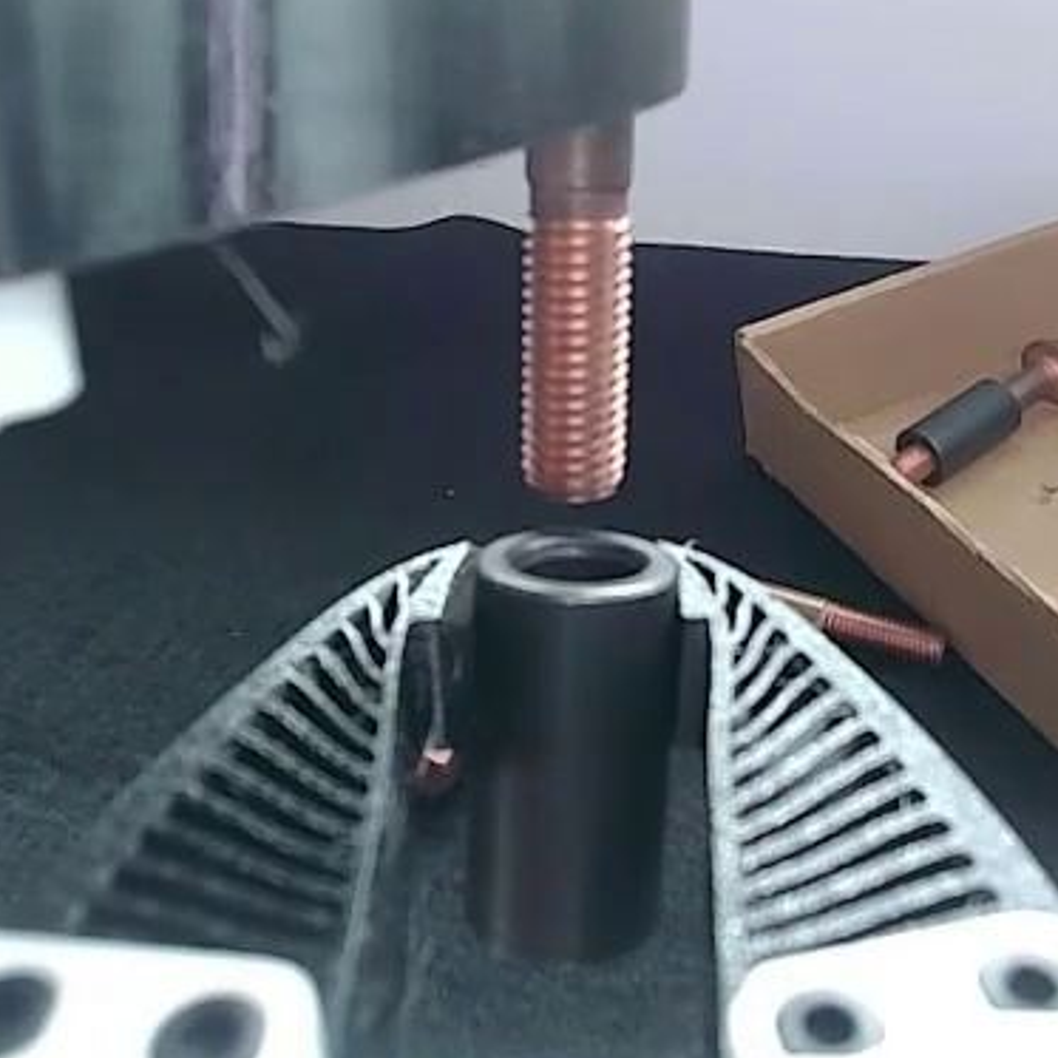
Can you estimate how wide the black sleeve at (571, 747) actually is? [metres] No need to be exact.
Roughly 0.02 m.
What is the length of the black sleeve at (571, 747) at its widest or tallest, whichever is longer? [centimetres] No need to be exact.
I'd put the black sleeve at (571, 747) at 4 cm.
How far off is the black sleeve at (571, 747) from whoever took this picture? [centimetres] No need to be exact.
Roughly 12 cm.
